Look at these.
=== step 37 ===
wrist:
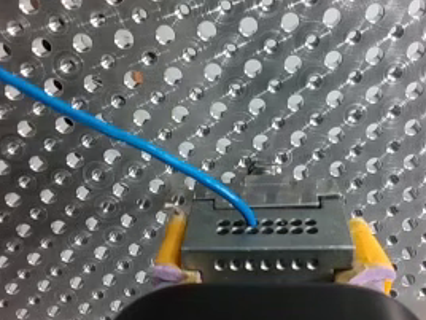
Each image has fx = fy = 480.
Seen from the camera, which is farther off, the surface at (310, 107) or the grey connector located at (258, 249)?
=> In terms of distance to the camera, between the surface at (310, 107) and the grey connector located at (258, 249) the larger belongs to the surface at (310, 107).
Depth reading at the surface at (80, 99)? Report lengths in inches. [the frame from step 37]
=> The surface at (80, 99) sits 9.9 inches from the camera.
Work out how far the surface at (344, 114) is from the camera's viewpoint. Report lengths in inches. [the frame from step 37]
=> Seen from the camera, the surface at (344, 114) lies at a depth of 9.5 inches.
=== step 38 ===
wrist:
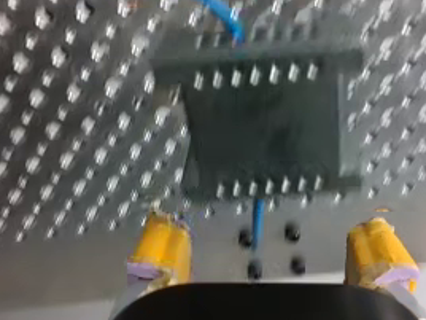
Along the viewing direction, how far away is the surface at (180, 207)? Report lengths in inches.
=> The camera sees the surface at (180, 207) at a depth of 11.6 inches.
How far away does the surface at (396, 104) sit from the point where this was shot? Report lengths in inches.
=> From where the picture was taken, the surface at (396, 104) is about 9.6 inches away.
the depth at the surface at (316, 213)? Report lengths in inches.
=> The depth of the surface at (316, 213) is 11.4 inches.
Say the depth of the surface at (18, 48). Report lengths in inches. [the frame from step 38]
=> The scene depth at the surface at (18, 48) is 9.6 inches.
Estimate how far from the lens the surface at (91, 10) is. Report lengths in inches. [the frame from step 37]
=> The distance from the camera to the surface at (91, 10) is 9.1 inches.
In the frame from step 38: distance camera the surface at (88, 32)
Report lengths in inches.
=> The surface at (88, 32) is at a depth of 9.4 inches.
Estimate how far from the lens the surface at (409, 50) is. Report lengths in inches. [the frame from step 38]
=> The distance from the camera to the surface at (409, 50) is 9.0 inches.
